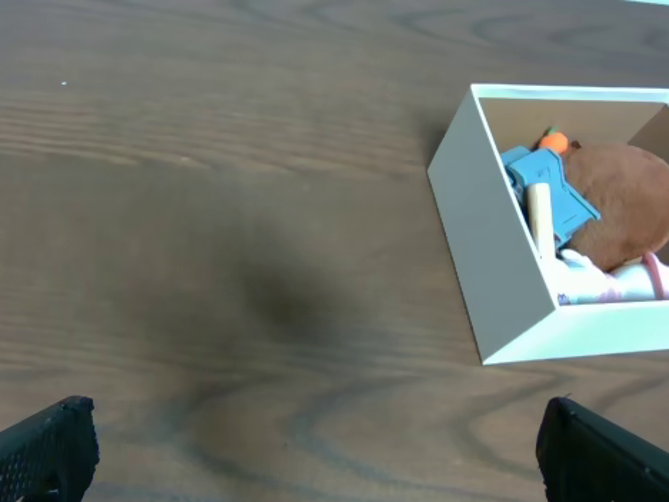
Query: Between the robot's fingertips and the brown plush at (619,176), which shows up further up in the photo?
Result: the brown plush at (619,176)
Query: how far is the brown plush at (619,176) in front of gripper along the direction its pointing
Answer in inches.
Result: 10.4
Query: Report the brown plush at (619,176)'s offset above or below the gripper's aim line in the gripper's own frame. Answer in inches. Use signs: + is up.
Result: -0.9
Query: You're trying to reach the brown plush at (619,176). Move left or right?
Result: right
